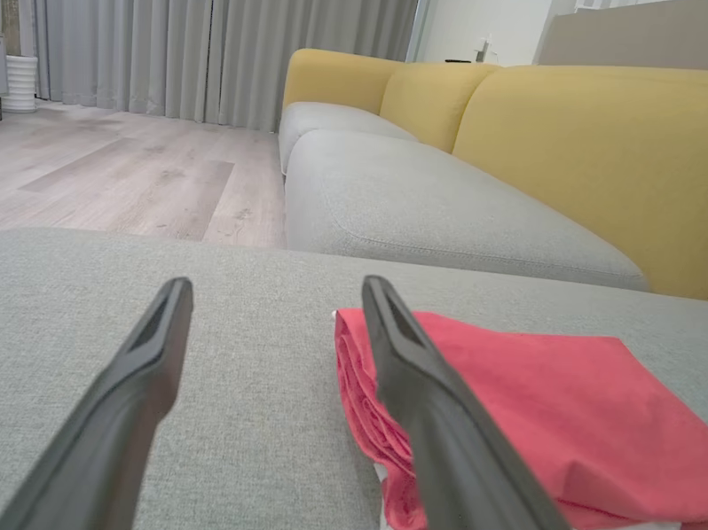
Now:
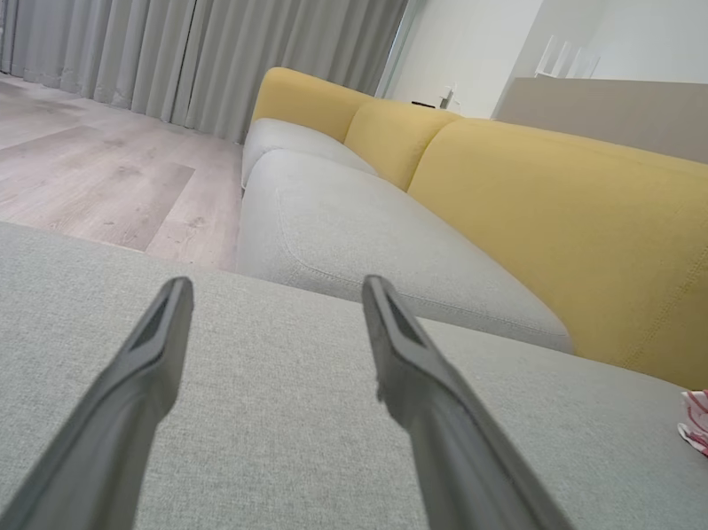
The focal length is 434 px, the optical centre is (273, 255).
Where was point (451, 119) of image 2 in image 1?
[489, 71]
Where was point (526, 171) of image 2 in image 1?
[577, 112]
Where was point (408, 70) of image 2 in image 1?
[437, 29]
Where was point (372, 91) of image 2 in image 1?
[402, 57]
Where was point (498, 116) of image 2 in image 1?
[540, 60]
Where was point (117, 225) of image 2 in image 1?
[169, 226]
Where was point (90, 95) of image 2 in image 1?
[125, 108]
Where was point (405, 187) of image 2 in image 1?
[449, 148]
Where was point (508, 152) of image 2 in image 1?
[556, 95]
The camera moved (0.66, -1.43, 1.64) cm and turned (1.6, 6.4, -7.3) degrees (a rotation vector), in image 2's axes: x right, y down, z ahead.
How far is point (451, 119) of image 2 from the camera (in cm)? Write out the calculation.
Match in image 1: (489, 71)
Lens distortion: small
Without the rotation = (489, 71) rotated by (-1.6, -6.4, 7.3) degrees = (449, 118)
Shift in x = 449 - 451 = -2 px, too small to triangulate
Depth: about 164.3 cm
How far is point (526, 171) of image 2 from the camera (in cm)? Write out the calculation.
Match in image 1: (577, 112)
Lens distortion: too large to triangulate
Depth: about 106.2 cm
